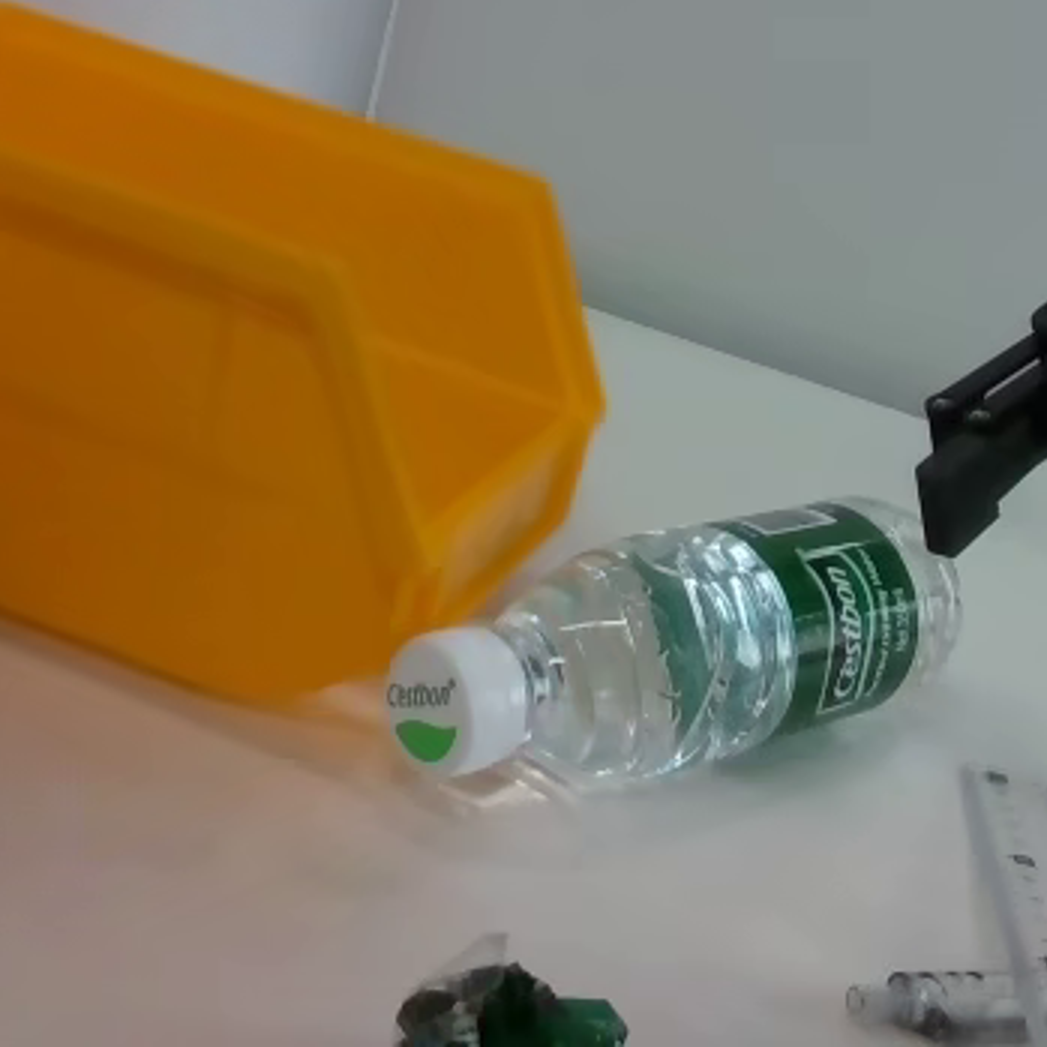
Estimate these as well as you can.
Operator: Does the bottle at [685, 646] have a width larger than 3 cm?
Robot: Yes.
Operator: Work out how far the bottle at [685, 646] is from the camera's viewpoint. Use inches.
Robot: 17.6
